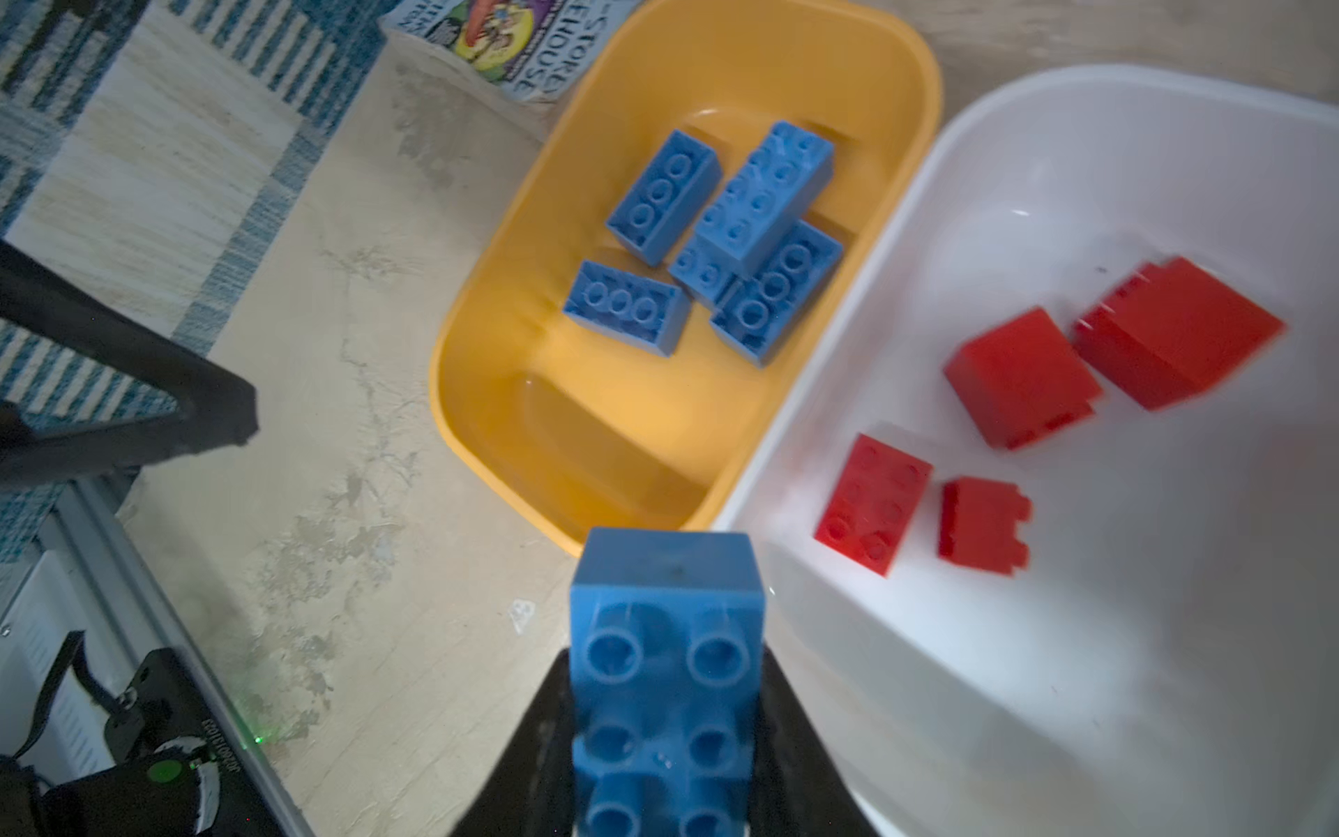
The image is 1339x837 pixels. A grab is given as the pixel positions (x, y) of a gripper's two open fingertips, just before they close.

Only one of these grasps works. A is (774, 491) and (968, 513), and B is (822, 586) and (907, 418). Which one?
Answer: B

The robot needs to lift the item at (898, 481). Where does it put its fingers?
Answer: [[837, 582], [900, 427]]

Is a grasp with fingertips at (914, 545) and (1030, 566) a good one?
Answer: Yes

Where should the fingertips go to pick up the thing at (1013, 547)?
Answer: [[909, 513], [1040, 538]]

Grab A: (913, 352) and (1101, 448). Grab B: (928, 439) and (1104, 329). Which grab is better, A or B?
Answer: A

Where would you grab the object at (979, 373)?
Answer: [[940, 318], [1098, 462]]

